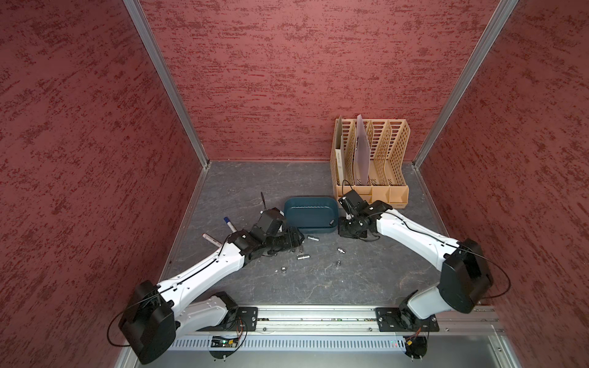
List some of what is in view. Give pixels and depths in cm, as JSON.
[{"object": "white folder in organizer", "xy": [339, 156], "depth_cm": 88.3}, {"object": "purple folder in organizer", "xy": [361, 174], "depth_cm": 117.1}]
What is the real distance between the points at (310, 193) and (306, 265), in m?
0.353
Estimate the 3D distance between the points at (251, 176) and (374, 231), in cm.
75.1
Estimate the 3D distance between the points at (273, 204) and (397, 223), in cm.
62.3
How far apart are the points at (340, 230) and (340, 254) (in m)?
0.189
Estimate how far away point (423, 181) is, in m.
1.217
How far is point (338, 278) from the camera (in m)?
0.846
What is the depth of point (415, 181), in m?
1.167
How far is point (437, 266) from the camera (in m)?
0.474
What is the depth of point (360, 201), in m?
0.685
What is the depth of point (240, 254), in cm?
53.8
